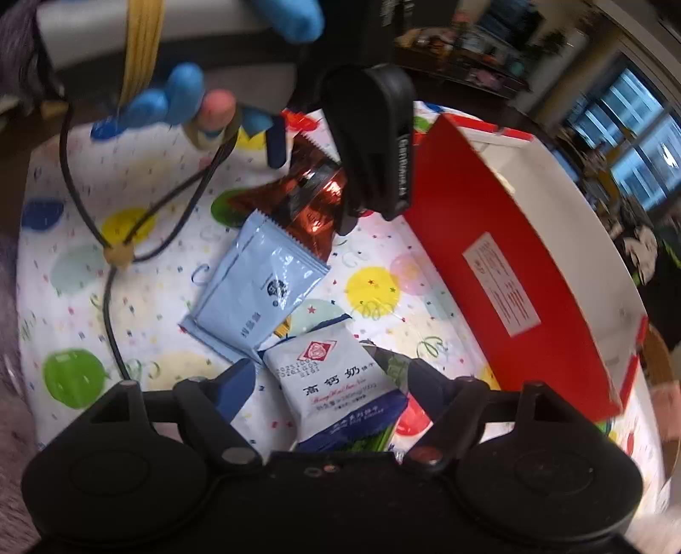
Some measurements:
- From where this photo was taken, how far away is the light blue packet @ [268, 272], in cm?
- ~18.1 centimeters
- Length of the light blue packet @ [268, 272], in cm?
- ~8.5 centimeters
